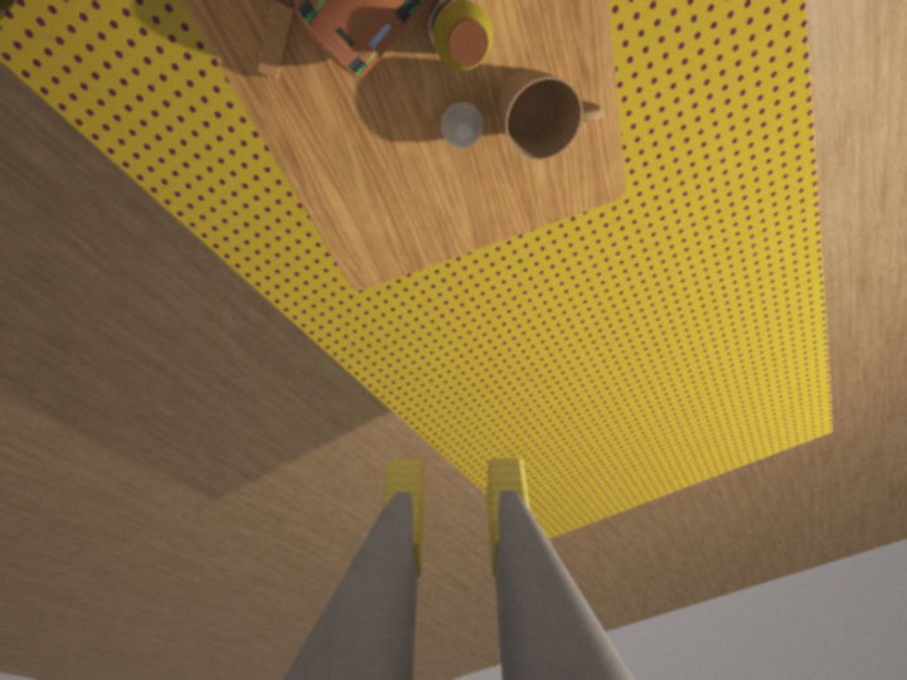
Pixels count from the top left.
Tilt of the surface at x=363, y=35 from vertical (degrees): 66
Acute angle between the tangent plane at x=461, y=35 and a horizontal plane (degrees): 0
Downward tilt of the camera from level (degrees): 49
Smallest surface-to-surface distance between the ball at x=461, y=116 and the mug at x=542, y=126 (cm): 1.8
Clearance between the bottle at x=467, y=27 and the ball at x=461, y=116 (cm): 3.8
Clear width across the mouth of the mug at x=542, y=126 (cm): 6.9
